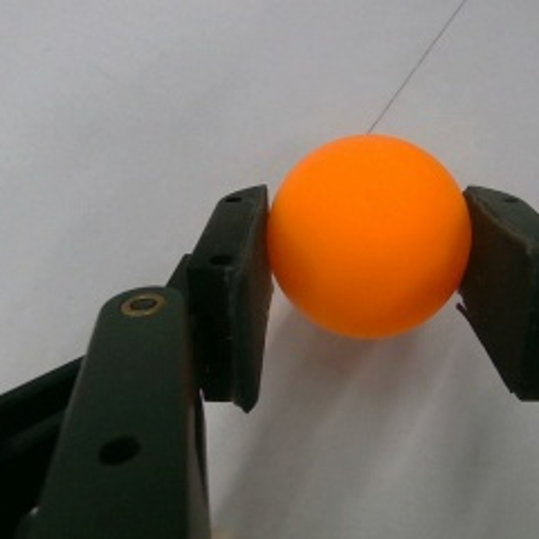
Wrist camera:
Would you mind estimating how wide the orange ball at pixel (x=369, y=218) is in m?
0.040 m

